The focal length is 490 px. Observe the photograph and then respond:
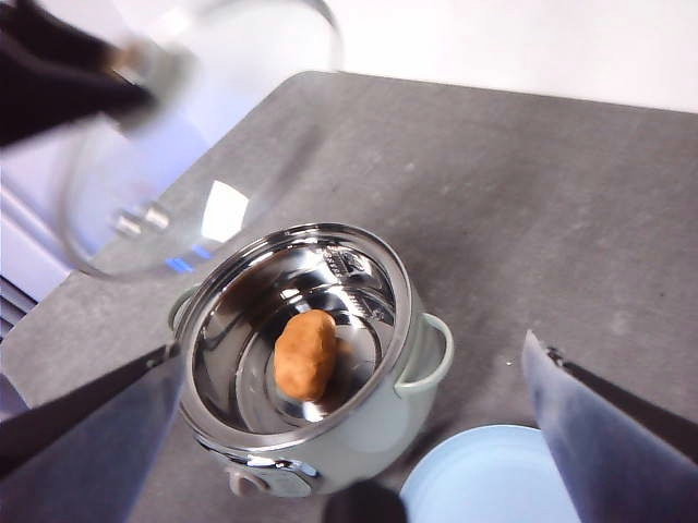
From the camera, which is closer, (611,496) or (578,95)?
(611,496)

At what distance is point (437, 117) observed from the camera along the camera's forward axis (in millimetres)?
801

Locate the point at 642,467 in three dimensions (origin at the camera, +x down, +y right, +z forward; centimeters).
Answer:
(3.7, 5.0, 8.6)

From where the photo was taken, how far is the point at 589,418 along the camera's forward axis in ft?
0.331

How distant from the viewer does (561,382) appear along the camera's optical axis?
11.0cm

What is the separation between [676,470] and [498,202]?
59.1 cm

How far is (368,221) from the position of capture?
69.8 centimetres

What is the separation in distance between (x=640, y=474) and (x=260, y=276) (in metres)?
0.473

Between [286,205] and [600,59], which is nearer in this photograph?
[600,59]

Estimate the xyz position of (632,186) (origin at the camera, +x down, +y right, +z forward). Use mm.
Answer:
(-88, 329, 592)

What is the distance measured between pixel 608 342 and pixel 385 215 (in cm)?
32.7

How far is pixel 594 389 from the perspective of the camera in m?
0.103

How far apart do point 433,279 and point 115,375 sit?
51.6 centimetres

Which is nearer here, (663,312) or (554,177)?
(663,312)

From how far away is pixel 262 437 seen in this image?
38.9 centimetres

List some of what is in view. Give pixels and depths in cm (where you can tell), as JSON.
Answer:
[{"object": "lid", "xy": [195, 141]}, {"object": "orange-brown potato", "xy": [304, 355], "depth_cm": 45.9}]

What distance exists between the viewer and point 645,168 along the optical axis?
0.602m

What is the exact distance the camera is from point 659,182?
1.914 ft
